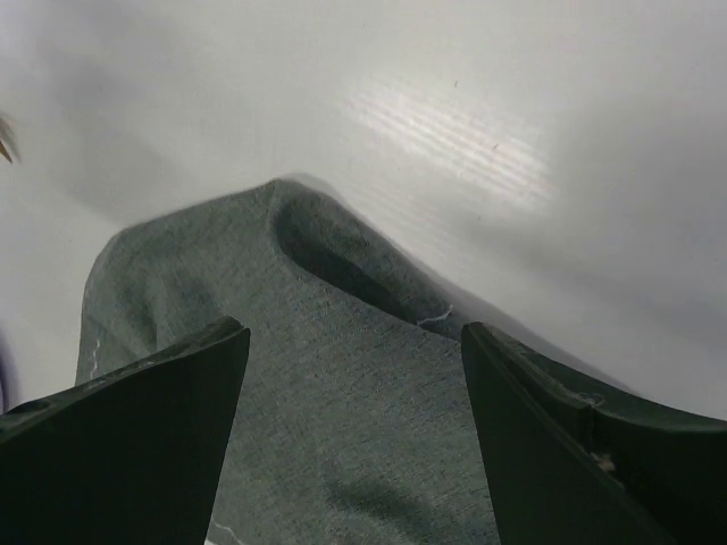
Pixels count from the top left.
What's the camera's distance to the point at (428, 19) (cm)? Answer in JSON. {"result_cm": 21}
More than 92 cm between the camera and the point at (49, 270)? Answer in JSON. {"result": false}
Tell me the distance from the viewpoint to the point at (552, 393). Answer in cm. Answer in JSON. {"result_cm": 8}
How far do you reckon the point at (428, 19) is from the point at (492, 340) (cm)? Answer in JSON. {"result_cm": 17}
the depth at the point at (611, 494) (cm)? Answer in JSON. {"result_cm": 6}
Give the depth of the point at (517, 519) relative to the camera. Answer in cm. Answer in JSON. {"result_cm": 10}
